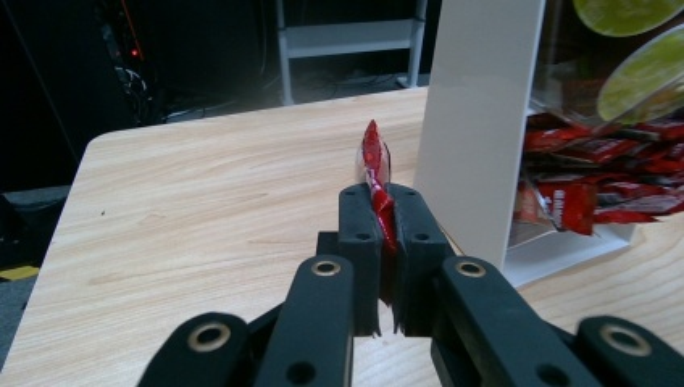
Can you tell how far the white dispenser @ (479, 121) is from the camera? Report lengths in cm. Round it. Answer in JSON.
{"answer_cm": 23}
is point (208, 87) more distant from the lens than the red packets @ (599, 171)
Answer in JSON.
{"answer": true}
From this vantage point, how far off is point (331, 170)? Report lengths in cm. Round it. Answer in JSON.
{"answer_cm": 37}
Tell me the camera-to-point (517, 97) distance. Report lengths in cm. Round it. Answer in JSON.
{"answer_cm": 19}
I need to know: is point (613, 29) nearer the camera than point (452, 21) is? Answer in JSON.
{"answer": true}
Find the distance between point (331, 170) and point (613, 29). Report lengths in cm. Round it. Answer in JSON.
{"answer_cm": 26}
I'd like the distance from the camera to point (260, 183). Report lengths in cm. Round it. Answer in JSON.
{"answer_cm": 35}
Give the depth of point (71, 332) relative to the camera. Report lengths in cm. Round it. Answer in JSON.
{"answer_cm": 23}
